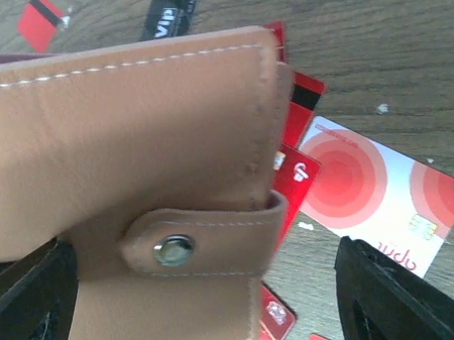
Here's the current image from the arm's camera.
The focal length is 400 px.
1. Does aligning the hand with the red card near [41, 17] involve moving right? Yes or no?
no
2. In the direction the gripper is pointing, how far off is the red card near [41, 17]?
38.9 centimetres
